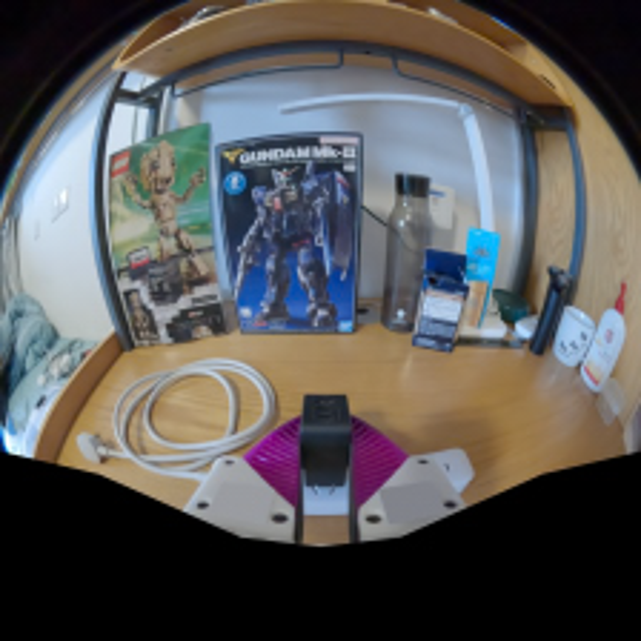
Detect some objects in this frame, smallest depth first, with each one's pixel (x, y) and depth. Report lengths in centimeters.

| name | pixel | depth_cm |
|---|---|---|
| white coiled cable | [193, 459] | 19.3 |
| Gundam model kit box | [290, 204] | 29.9 |
| light blue package | [482, 244] | 30.8 |
| dark blue small box | [444, 296] | 31.4 |
| gray water bottle | [407, 230] | 33.3 |
| Gundam model kit box | [164, 270] | 33.5 |
| white desk lamp | [490, 327] | 37.2 |

